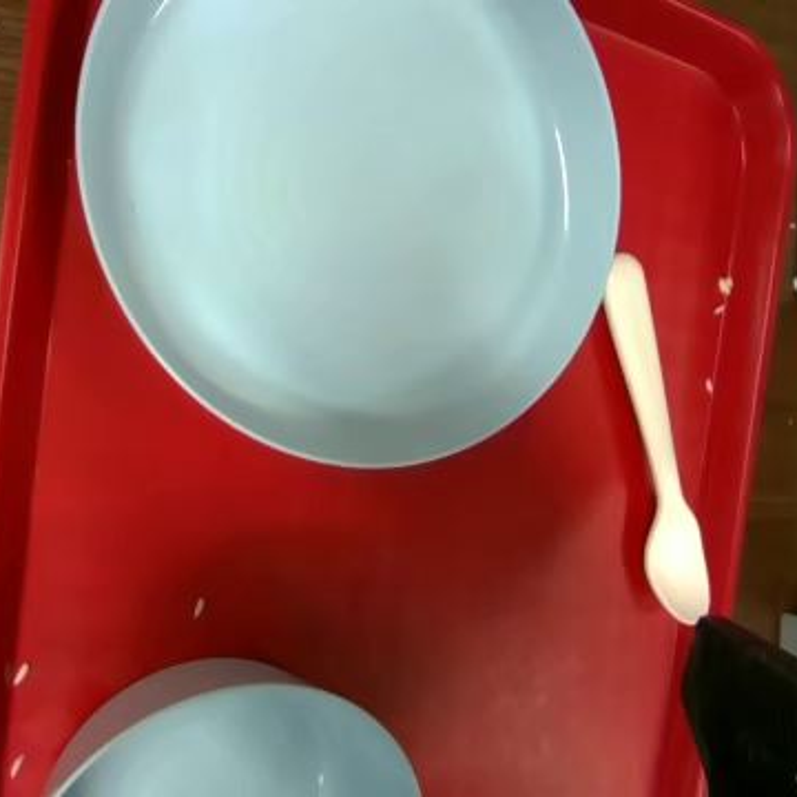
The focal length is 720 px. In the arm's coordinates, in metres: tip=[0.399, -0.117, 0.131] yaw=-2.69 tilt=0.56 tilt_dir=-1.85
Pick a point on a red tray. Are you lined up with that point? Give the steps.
Red tray: pixel (432, 585)
Going straight down, the gripper lands at: (166, 487)
Gap right in the image ≈ 0.097 m
Gap up in the image ≈ -0.043 m
Image right, in the arm's axes = (cos(yaw), sin(yaw)) = (cos(-2.69), sin(-2.69)) = (-0.900, -0.436)
Image up, in the arm's axes = (-sin(yaw), cos(yaw)) = (0.436, -0.900)
Move = gap right × image right + gap up × image up = 0.097 × (-0.900, -0.436) + (-0.043) × (0.436, -0.900) = (-0.106, -0.004) m
Target = tip + move = (0.399, -0.117) + (-0.106, -0.004) = (0.293, -0.121) m
Length of the move = √((-0.106)² + (-0.004)²) = 0.106 m
Lined up (within 0.02 m)? 0.106 ≥ 0.02, so no
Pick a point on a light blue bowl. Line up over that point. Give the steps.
Light blue bowl: pixel (348, 151)
Going straight down, the gripper lands at: (166, 487)
Gap right in the image ≈ 0.058 m
Gap up in the image ≈ 0.108 m
Image right, in the arm's axes = (cos(yaw), sin(yaw)) = (cos(-2.69), sin(-2.69)) = (-0.900, -0.436)
Image up, in the arm's axes = (-sin(yaw), cos(yaw)) = (0.436, -0.900)
Move = gap right × image right + gap up × image up = 0.058 × (-0.900, -0.436) + 0.108 × (0.436, -0.900) = (-0.005, -0.122) m
Target = tip + move = (0.399, -0.117) + (-0.005, -0.122) = (0.394, -0.239) m
Length of the move = √((-0.005)² + (-0.122)²) = 0.122 m
Lined up before the move (within 0.02 m)? 0.122 ≥ 0.02, so no
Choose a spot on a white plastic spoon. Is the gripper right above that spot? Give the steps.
White plastic spoon: pixel (678, 574)
Going straight down, the gripper lands at: (166, 487)
Gap right in the image ≈ 0.211 m
Gap up in the image ≈ -0.048 m
Image right, in the arm's axes = (cos(yaw), sin(yaw)) = (cos(-2.69), sin(-2.69)) = (-0.900, -0.436)
Image up, in the arm's axes = (-sin(yaw), cos(yaw)) = (0.436, -0.900)
Move = gap right × image right + gap up × image up = 0.211 × (-0.900, -0.436) + (-0.048) × (0.436, -0.900) = (-0.211, -0.049) m
Target = tip + move = (0.399, -0.117) + (-0.211, -0.049) = (0.188, -0.166) m
Length of the move = √((-0.211)² + (-0.049)²) = 0.217 m
Lined up (within 0.02 m)? 0.217 ≥ 0.02, so no
